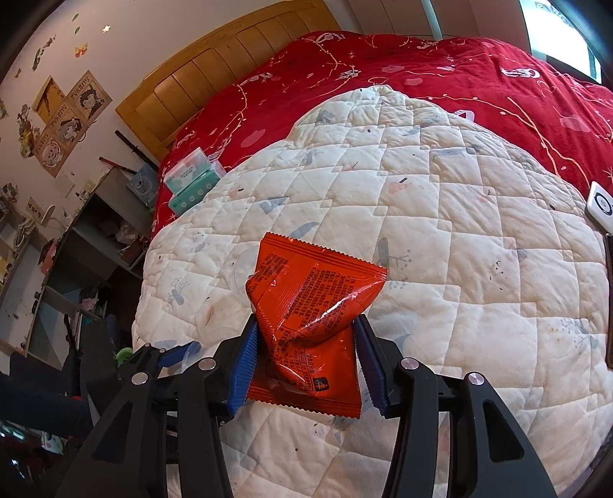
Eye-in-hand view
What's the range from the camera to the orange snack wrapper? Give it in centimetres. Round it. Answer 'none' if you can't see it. 12 cm
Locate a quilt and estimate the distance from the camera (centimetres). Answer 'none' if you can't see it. x=459, y=230, 21 cm
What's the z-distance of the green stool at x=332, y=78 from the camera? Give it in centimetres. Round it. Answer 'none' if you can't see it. none
